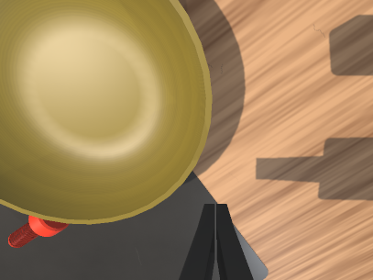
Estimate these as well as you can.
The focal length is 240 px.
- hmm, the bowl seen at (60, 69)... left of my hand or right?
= left
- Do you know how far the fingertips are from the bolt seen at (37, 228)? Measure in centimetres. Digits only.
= 12.0
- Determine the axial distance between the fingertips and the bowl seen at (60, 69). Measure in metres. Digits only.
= 0.045
